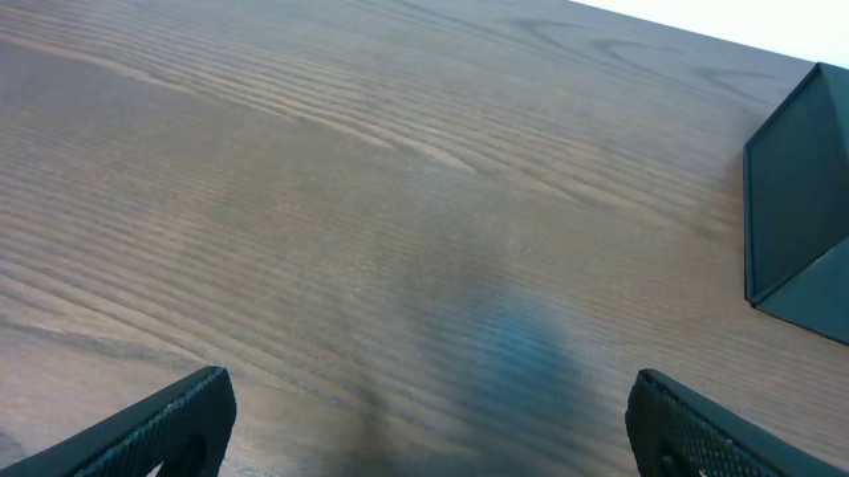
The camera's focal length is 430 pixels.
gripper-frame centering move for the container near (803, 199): right by 23 centimeters, down by 2 centimeters
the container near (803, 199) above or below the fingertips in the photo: above
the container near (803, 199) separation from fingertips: 29 centimeters
